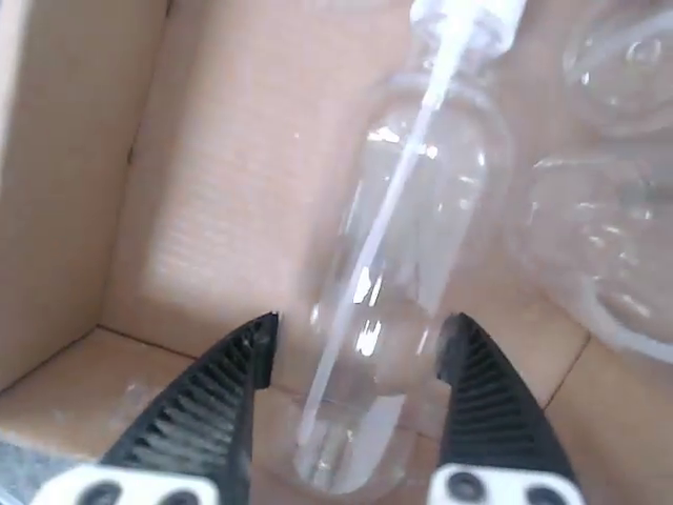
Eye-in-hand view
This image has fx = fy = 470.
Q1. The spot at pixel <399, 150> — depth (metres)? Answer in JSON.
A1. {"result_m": 0.139}

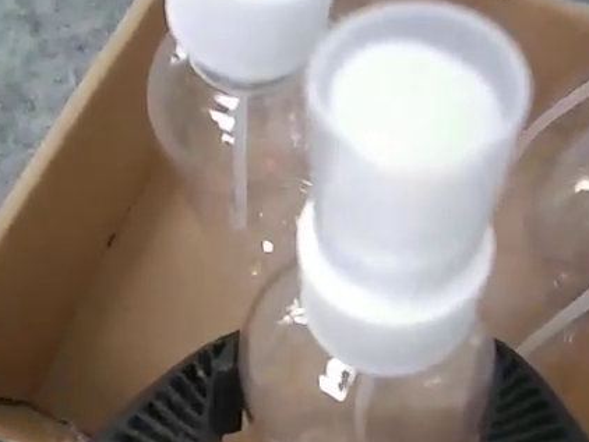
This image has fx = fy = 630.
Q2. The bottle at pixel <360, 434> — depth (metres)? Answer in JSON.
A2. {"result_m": 0.111}

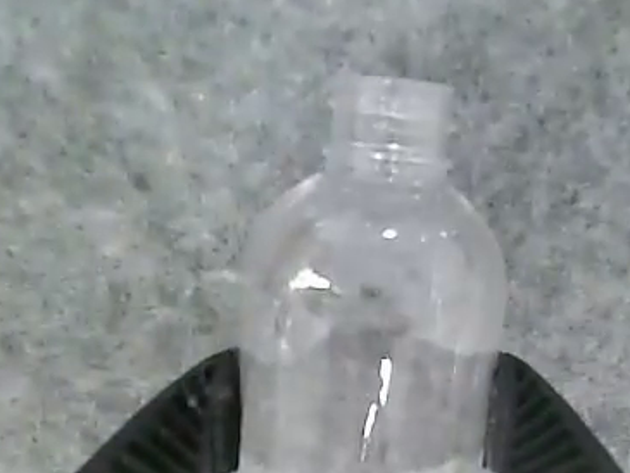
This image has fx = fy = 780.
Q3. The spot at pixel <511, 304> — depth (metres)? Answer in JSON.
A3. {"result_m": 0.145}

